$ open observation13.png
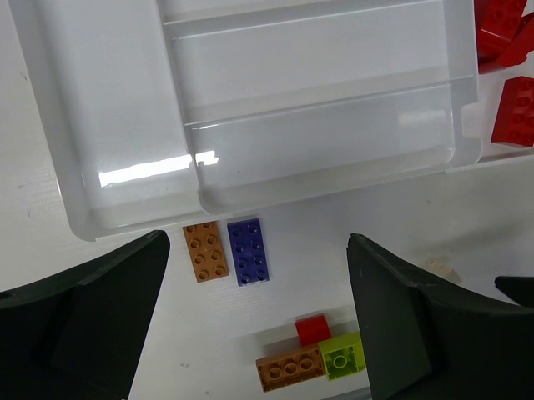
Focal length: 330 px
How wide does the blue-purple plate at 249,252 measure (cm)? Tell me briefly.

The blue-purple plate at 249,252 has a width of 3.2cm.

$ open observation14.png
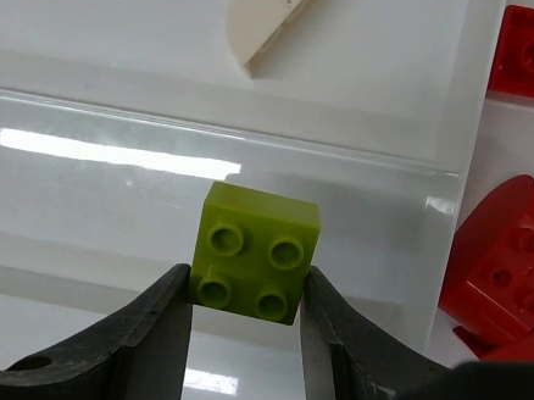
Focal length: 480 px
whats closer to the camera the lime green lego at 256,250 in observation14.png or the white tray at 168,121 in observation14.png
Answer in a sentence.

Of the lime green lego at 256,250 in observation14.png and the white tray at 168,121 in observation14.png, the shallower in depth is the lime green lego.

